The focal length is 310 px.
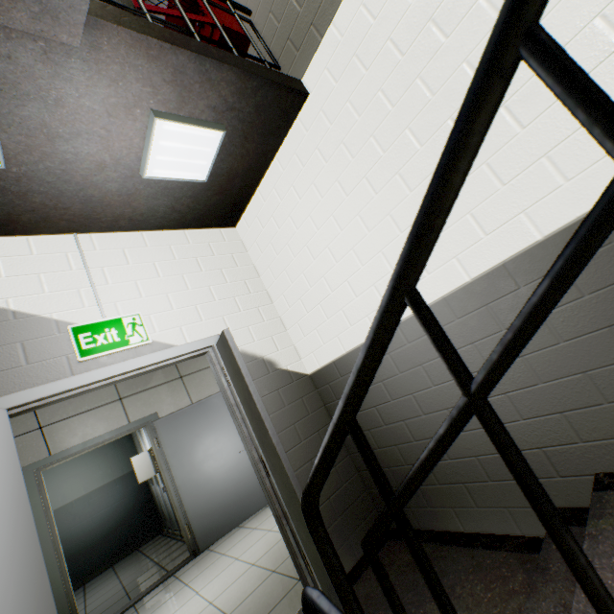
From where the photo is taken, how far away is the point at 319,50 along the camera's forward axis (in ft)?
7.35

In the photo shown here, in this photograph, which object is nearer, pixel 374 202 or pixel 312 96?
pixel 374 202

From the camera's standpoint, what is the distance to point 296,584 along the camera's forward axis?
2.61 metres

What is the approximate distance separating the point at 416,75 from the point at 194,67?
4.33ft

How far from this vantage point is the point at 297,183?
2.67 metres

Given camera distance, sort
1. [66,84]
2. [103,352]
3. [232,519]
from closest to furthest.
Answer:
[66,84] → [103,352] → [232,519]

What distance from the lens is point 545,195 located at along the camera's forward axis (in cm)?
150

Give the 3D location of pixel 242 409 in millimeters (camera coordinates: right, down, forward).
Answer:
(-536, 846, 2541)

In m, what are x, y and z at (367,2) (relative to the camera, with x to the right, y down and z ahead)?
(0.38, -1.90, 1.92)

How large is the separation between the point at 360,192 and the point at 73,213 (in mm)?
2173

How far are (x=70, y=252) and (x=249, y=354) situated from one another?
166 centimetres

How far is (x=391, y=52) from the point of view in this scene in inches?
73.9

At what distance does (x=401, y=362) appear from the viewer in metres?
2.29

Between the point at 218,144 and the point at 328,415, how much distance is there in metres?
2.55

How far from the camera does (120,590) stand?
15.7 feet

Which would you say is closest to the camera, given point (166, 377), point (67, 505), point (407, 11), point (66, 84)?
point (66, 84)

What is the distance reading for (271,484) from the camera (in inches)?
95.3

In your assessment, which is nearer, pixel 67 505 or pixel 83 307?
pixel 83 307

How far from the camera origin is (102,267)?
8.24 feet

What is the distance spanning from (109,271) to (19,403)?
112 centimetres

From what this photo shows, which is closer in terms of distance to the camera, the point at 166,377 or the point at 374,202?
the point at 374,202

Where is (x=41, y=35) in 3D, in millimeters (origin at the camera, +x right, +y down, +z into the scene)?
(-1159, -1185, 1342)

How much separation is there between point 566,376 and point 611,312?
0.38 meters
